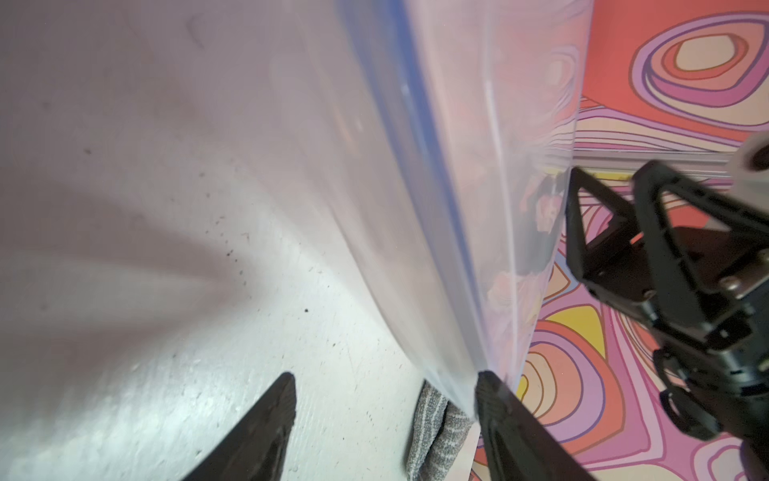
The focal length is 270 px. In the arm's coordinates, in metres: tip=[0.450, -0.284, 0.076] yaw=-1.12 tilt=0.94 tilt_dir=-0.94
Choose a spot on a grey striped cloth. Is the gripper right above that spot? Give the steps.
Grey striped cloth: pixel (441, 423)
Spot straight below the gripper: (287, 324)
Offset right in the image ≈ 0.138 m
Offset up in the image ≈ -0.180 m
Image right, in the arm's axes = (cos(yaw), sin(yaw)) = (cos(-1.12), sin(-1.12)) = (0.436, -0.900)
Image up, in the arm's axes = (-sin(yaw), cos(yaw)) = (0.900, 0.436)
Move = offset right × image right + offset up × image up = 0.138 × (0.436, -0.900) + (-0.180) × (0.900, 0.436) = (-0.102, -0.203) m
New position = tip + move = (0.450, -0.284) + (-0.102, -0.203) = (0.348, -0.487) m
Length of the move = √((-0.102)² + (-0.203)²) = 0.227 m
Lined up (within 0.02 m)? 0.227 ≥ 0.02, so no
